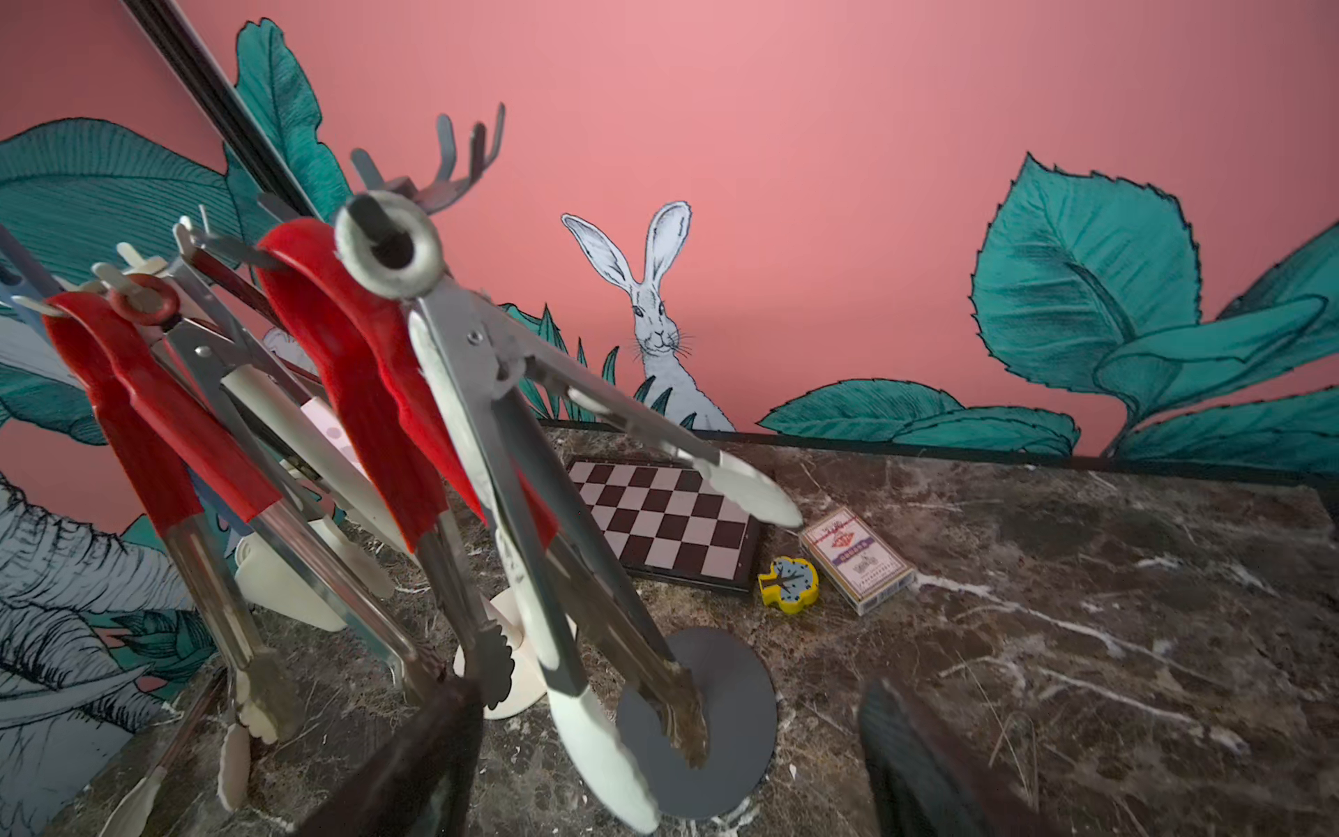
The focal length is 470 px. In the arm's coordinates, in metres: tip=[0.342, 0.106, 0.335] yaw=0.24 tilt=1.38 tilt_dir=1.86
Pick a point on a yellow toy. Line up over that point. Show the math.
Yellow toy: pixel (788, 584)
Where the gripper would land: below the picture
Gap right in the picture ≈ 0.042 m
Gap up in the picture ≈ 0.227 m
Picture right, in the arm's axes = (cos(yaw), sin(yaw)) = (cos(0.24), sin(0.24)) = (0.971, 0.238)
Picture up, in the arm's axes = (-sin(yaw), cos(yaw)) = (-0.238, 0.971)
Move = gap right × picture right + gap up × picture up = 0.042 × (0.971, 0.238) + 0.227 × (-0.238, 0.971) = (-0.013, 0.230) m
Target = tip + move = (0.342, 0.106) + (-0.013, 0.230) = (0.329, 0.336) m
Distance to move = √((-0.013)² + 0.230²) = 0.230 m
Lined up before the move (within 0.02 m)? 0.230 ≥ 0.02, so no
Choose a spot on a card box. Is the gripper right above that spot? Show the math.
Card box: pixel (856, 558)
Where the gripper would land: below the picture
Gap right in the picture ≈ 0.108 m
Gap up in the picture ≈ 0.239 m
Picture right, in the arm's axes = (cos(yaw), sin(yaw)) = (cos(0.24), sin(0.24)) = (0.971, 0.238)
Picture up, in the arm's axes = (-sin(yaw), cos(yaw)) = (-0.238, 0.971)
Move = gap right × picture right + gap up × picture up = 0.108 × (0.971, 0.238) + 0.239 × (-0.238, 0.971) = (0.048, 0.258) m
Target = tip + move = (0.342, 0.106) + (0.048, 0.258) = (0.390, 0.364) m
Distance to move = √(0.048² + 0.258²) = 0.262 m
Lined up (within 0.02 m)? 0.262 ≥ 0.02, so no
